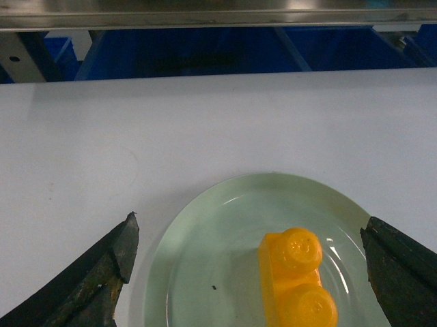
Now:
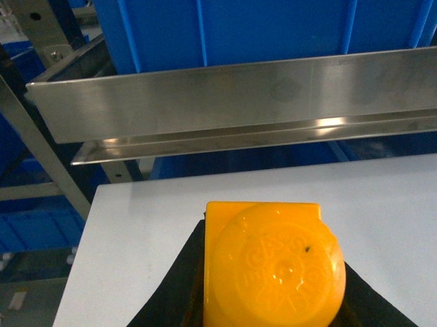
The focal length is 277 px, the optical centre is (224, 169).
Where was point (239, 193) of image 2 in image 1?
[180, 100]
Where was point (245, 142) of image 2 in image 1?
[185, 17]
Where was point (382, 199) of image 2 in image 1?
[351, 113]
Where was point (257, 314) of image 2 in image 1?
moved
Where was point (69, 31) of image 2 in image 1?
out of view
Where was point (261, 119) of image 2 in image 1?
out of view
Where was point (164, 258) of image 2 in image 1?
[74, 175]
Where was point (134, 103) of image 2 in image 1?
out of view
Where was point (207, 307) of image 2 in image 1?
moved
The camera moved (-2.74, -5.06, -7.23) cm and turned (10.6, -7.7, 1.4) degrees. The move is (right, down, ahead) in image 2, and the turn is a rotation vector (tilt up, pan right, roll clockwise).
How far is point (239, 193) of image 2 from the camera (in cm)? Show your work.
Same point in image 1: (180, 100)
Lens distortion: small
With the camera's turn undone = (180, 100) rotated by (-10.6, 7.7, -1.4) degrees = (217, 154)
Parallax in y = 154 - 193 = -39 px
Pixels from centre = 154 - 169 = -15 px
Depth = (focal length * move down - pixels from centre * move ahead) / parallax = (277 * (-5.06) - (-15) * (-7.23)) / (-39) = (-1401.62 - 108.45) / (-39) = -1510.07 / (-39) = 38.7 cm
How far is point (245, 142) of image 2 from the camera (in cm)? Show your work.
Same point in image 1: (185, 17)
Lens distortion: small
With the camera's turn undone = (185, 17) rotated by (-10.6, 7.7, -1.4) degrees = (221, 80)
Parallax in y = 80 - 142 = -62 px
Pixels from centre = 80 - 169 = -89 px
Depth = (focal length * move down - pixels from centre * move ahead) / parallax = (277 * (-5.06) - (-89) * (-7.23)) / (-62) = (-1401.62 - 643.47) / (-62) = -2045.09 / (-62) = 33.0 cm
